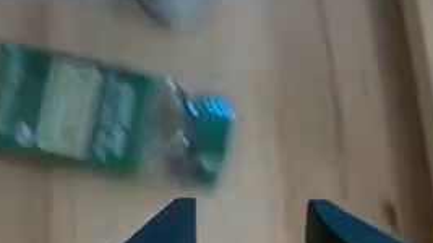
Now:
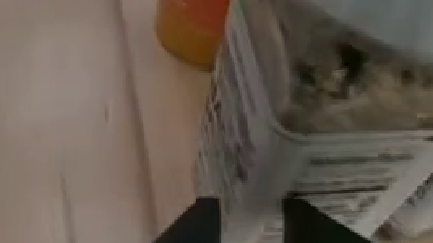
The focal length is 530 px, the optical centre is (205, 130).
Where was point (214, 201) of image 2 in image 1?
on the gripper
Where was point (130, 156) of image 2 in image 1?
out of view
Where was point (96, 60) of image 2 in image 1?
out of view
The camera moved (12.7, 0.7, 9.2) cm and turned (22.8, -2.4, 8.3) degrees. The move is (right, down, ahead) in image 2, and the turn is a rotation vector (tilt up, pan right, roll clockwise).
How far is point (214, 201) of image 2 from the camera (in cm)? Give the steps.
Match in image 1: it moves with the camera, so can't triangulate
Estimated depth ~ 10.4 cm
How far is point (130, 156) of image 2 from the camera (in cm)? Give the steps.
Match in image 1: out of view, so can't triangulate
Estimated depth ~ 22.1 cm
